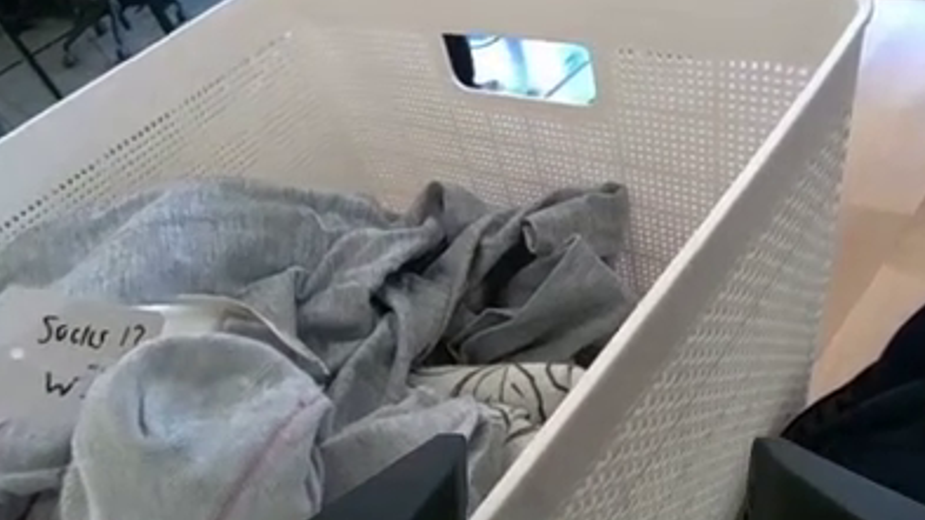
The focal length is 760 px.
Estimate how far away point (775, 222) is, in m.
0.193
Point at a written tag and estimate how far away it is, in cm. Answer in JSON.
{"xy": [62, 337], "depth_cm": 20.3}
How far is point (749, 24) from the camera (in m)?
0.243
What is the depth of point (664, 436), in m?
0.181
